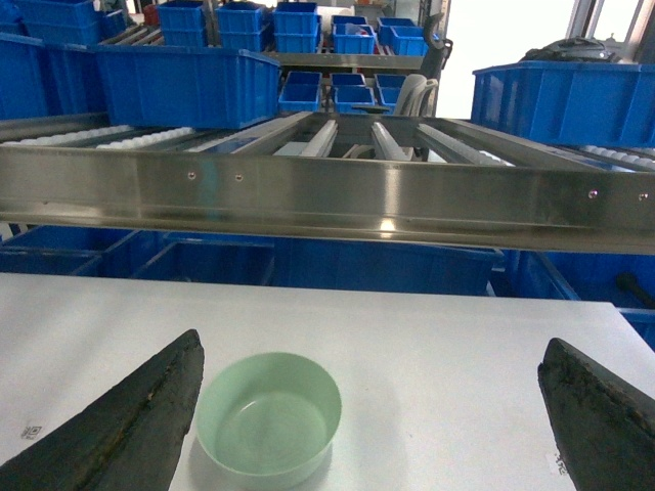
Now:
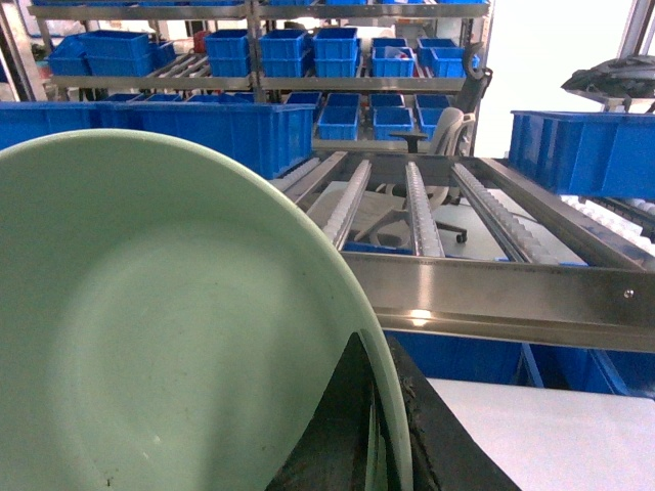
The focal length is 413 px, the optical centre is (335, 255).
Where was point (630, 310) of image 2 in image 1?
[595, 211]
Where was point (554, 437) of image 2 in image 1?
[526, 334]
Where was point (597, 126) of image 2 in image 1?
[555, 73]
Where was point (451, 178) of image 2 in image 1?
[417, 138]
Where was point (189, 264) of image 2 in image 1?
out of view
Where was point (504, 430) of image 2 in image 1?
[479, 331]
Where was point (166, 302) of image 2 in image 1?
out of view
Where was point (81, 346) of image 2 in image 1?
out of view
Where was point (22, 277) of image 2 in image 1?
out of view
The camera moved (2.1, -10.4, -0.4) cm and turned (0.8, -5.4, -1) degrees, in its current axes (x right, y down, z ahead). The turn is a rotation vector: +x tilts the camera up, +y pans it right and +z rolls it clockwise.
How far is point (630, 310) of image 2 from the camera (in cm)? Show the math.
Match in image 1: (595, 211)
Lens distortion: small
With the camera's turn undone = (595, 211) rotated by (-0.8, 5.4, 1) degrees = (653, 219)
Shift in y = 219 - 310 = -91 px
Pixels from centre = 219 - 255 = -36 px
Depth = (focal length * move down - pixels from centre * move ahead) / shift = (413 * (-10.4) - (-36) * (-0.4)) / (-91) = (-4295.2 - 14.4) / (-91) = -4309.6 / (-91) = 47.4 cm
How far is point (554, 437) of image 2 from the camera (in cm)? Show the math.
Match in image 1: (526, 334)
Lens distortion: small
With the camera's turn undone = (526, 334) rotated by (-0.8, 5.4, 1) degrees = (575, 348)
Shift in y = 348 - 437 = -89 px
Pixels from centre = 348 - 255 = 93 px
Depth = (focal length * move down - pixels from centre * move ahead) / shift = (413 * (-10.4) - 93 * (-0.4)) / (-89) = (-4295.2 - (-37.2)) / (-89) = -4258 / (-89) = 47.8 cm
